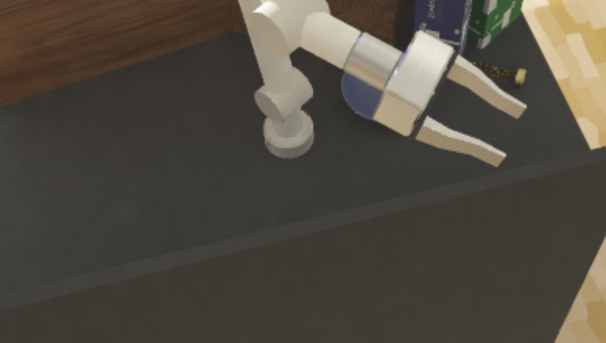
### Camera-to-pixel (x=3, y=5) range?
~1.24 meters

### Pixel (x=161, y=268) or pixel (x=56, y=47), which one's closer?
pixel (x=161, y=268)

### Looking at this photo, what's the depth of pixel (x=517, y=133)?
~1.32 meters

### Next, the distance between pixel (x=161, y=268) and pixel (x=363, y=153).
~0.37 meters

